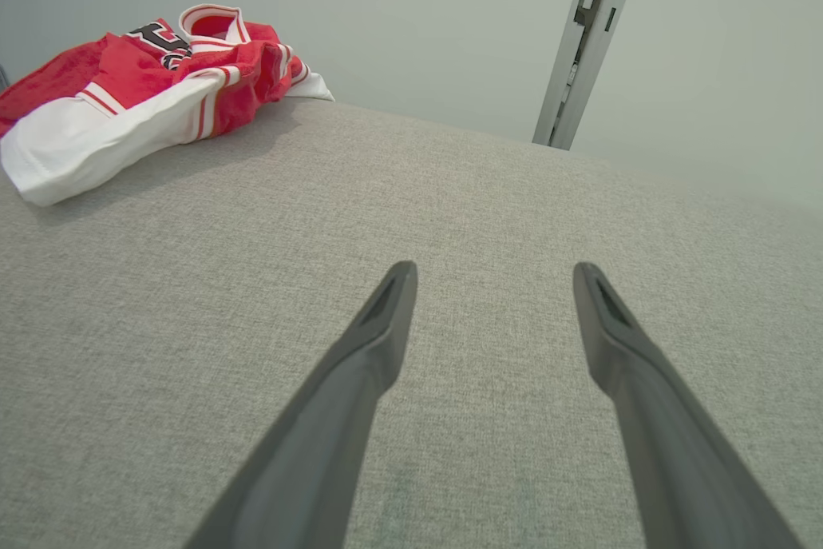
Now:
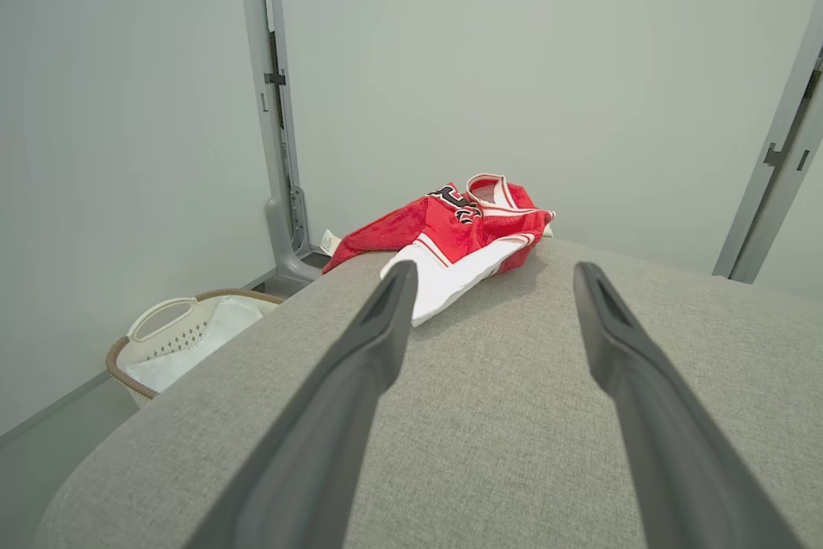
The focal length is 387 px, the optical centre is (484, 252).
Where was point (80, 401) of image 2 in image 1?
out of view
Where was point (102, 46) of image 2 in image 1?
out of view
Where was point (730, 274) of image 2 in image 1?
[549, 141]
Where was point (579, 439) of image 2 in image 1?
[266, 320]
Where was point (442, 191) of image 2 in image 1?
[144, 29]
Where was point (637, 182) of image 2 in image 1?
[447, 42]
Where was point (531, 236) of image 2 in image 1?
[233, 69]
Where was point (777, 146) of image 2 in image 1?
[585, 2]
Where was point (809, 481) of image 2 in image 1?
[544, 323]
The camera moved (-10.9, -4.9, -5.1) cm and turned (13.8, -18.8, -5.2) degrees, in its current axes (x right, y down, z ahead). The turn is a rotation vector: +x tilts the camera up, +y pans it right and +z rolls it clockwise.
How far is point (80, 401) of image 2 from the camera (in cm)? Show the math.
Same point in image 1: out of view, so can't triangulate
Estimated depth ≈ 57.6 cm
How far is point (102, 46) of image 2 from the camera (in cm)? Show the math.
Same point in image 1: out of view, so can't triangulate
Estimated depth ≈ 50.2 cm
